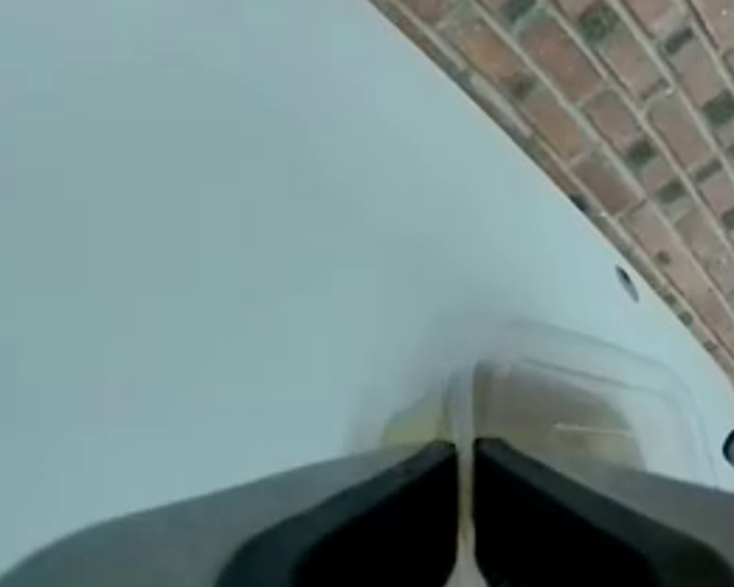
Estimate the camera's range to pixel (400, 231).

Depth: 10.4 inches.

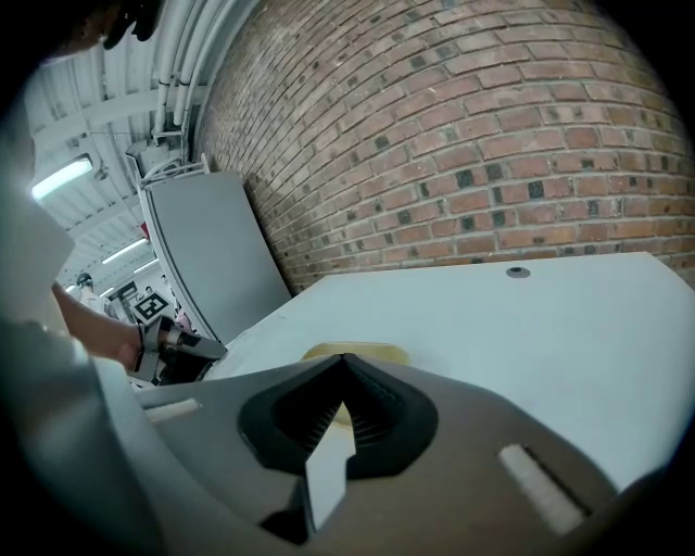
Estimate the camera's range to pixel (262, 324).

Depth: 21.2 inches.

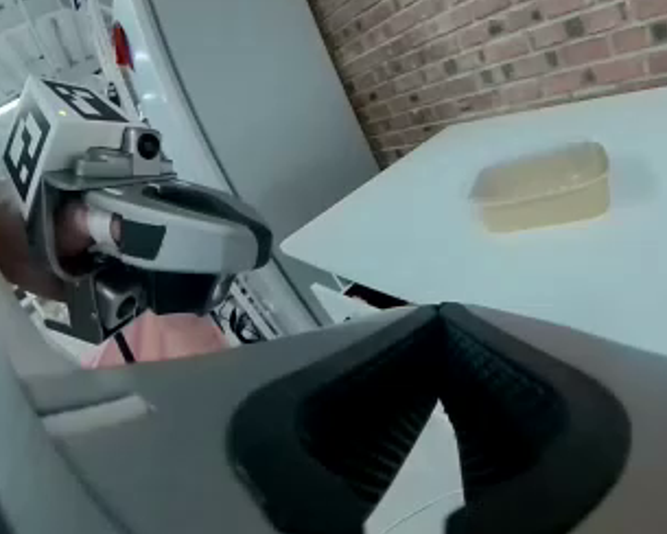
Estimate the camera's range to pixel (410, 335).

Depth: 4.1 inches.

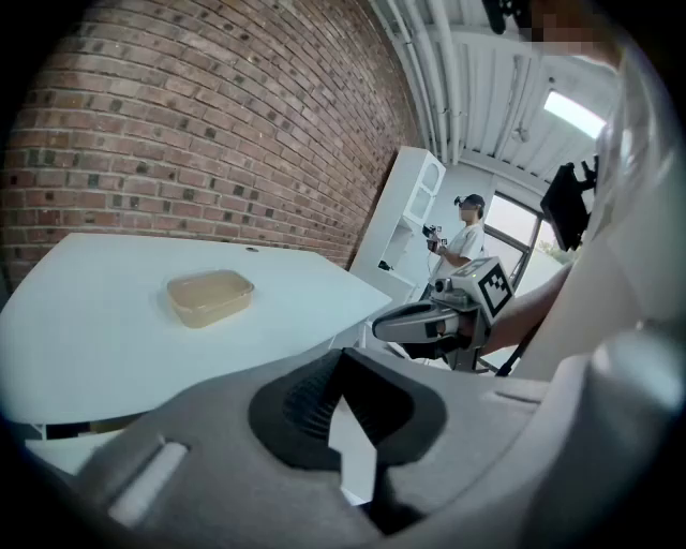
Estimate the camera's range to pixel (220, 191).

Depth: 20.2 inches.

